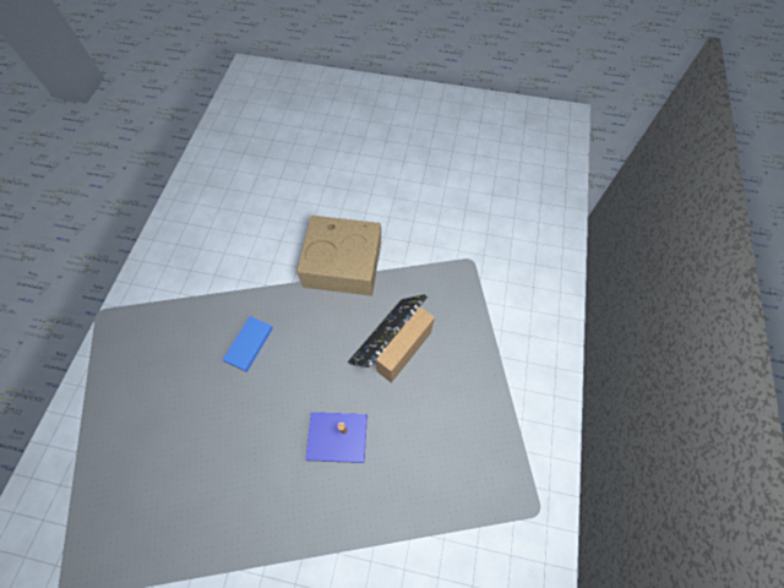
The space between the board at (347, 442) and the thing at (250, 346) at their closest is 12.9 centimetres.
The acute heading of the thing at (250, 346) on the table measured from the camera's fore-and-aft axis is 24 degrees.
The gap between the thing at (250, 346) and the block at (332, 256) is 8.8 centimetres.
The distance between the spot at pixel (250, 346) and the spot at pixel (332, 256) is 20.0 centimetres.
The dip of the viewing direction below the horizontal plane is 65 degrees.
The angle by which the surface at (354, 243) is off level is 1 degree.
